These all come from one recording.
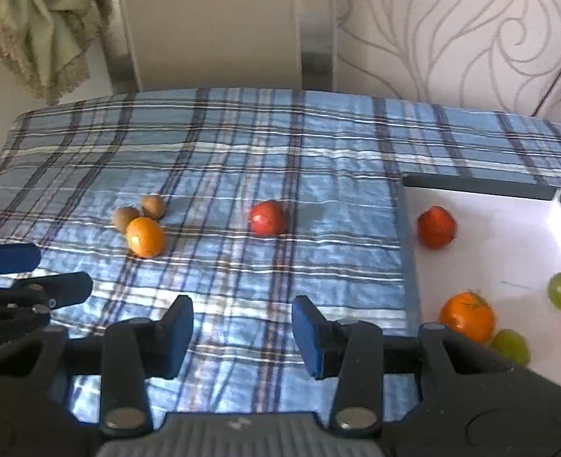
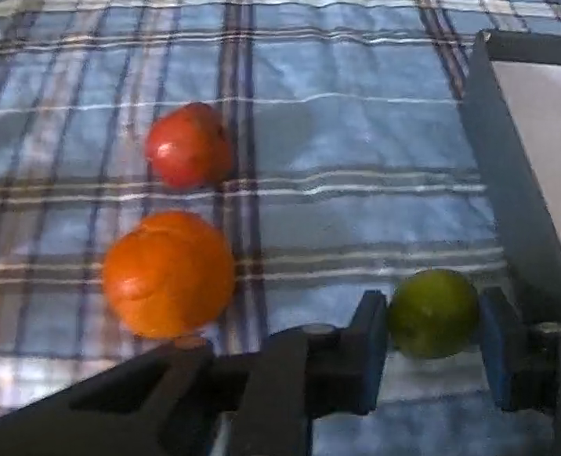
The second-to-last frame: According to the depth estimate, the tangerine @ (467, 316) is 0.222 metres from the camera.
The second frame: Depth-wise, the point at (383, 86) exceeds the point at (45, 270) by 0.058 metres.
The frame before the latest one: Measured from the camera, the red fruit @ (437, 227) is 0.299 metres away.
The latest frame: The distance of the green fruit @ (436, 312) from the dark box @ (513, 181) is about 0.062 metres.
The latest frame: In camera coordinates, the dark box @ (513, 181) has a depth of 0.175 metres.
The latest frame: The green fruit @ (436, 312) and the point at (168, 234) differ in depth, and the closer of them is the green fruit @ (436, 312).
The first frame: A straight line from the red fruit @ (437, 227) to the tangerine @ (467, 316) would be 0.095 metres long.
